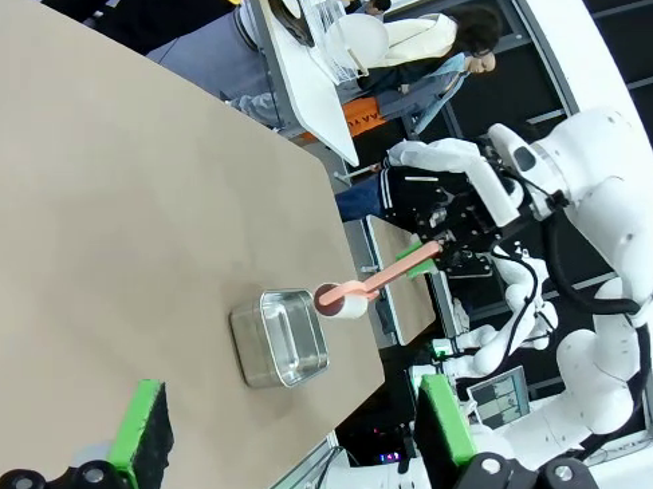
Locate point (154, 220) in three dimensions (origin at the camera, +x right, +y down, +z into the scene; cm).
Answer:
(-19.2, -2.8, 52.5)

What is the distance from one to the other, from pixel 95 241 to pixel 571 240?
4372mm

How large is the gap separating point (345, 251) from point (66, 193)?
84.1cm

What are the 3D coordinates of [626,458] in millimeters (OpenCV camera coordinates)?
(3062, 2098, 3908)

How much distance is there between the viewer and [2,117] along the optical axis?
35.0 cm

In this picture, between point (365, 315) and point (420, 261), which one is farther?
point (365, 315)

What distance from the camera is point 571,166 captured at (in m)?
0.54

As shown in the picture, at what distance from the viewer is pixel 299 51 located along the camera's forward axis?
4.764 feet

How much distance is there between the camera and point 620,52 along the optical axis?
364.1 centimetres

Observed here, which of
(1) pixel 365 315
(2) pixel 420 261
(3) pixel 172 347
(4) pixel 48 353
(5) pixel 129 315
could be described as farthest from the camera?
(1) pixel 365 315

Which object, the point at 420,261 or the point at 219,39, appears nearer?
the point at 420,261

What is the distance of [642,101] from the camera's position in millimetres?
3615

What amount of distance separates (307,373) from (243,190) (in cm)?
30.1

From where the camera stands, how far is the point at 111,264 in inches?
17.23

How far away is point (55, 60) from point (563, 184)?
59.4 centimetres

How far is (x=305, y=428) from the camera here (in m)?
0.70

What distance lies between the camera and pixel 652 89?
11.728 feet
